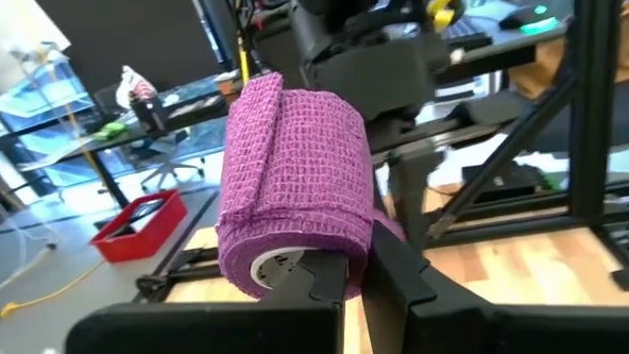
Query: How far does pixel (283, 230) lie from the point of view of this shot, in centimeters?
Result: About 8.2 centimeters from the camera.
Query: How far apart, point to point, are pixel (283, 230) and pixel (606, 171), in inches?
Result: About 21.4 inches.
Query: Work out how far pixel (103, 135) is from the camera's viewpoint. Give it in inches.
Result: Pixel (103, 135) sits about 87.8 inches away.
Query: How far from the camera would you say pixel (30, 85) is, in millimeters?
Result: Close to 3464 millimeters.
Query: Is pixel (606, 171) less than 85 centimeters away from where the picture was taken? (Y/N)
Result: Y
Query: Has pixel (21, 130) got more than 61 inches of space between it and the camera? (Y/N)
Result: Y
